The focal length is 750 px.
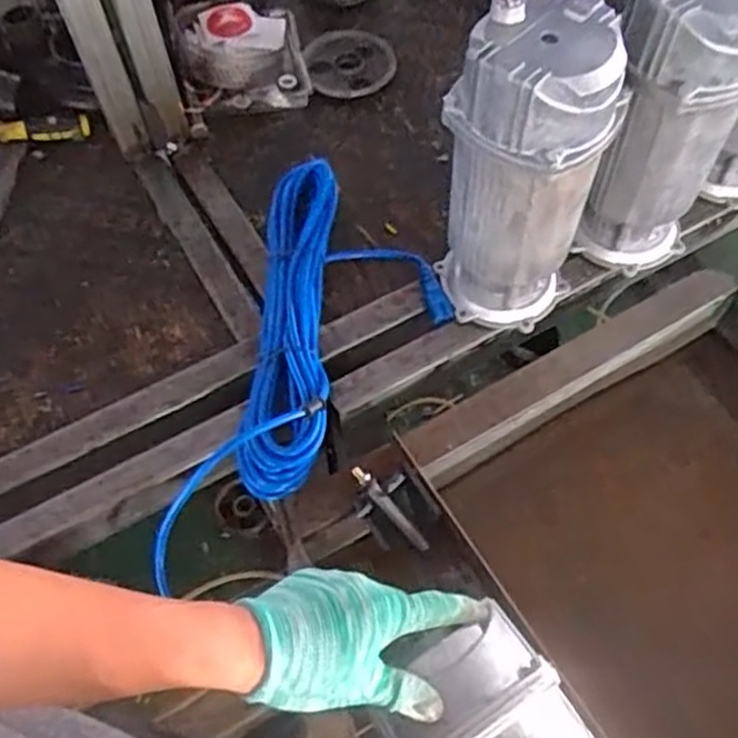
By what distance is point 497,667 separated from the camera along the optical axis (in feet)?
1.65

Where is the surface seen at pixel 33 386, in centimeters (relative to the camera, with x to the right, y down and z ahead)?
(-34.3, 1.9, 77.2)

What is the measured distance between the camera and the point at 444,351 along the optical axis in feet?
2.54

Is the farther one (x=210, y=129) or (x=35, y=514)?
(x=210, y=129)

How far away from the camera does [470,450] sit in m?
0.74

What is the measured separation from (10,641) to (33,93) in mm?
777

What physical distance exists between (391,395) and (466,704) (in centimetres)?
33.7

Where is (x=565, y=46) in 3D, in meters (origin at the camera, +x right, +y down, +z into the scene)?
(0.146, -0.239, 0.559)

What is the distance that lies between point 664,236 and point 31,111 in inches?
30.70

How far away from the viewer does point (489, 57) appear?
55.8cm

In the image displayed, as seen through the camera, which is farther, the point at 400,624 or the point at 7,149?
the point at 7,149

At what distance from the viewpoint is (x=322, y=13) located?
1086 mm

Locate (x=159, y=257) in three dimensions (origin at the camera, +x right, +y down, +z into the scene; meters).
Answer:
(-0.233, -0.124, 0.843)

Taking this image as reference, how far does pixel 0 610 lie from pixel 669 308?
69.2cm

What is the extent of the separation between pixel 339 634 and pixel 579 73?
42.7cm

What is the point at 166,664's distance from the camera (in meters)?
0.43

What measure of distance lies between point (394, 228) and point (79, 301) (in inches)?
14.07

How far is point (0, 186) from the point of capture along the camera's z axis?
88.8 centimetres

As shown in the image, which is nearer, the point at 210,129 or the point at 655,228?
the point at 655,228

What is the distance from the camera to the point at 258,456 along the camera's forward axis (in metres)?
0.66

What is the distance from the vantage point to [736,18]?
583mm

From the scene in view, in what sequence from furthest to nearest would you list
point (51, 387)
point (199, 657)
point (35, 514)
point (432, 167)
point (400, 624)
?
1. point (432, 167)
2. point (51, 387)
3. point (35, 514)
4. point (400, 624)
5. point (199, 657)

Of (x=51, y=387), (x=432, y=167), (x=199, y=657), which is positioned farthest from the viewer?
(x=432, y=167)
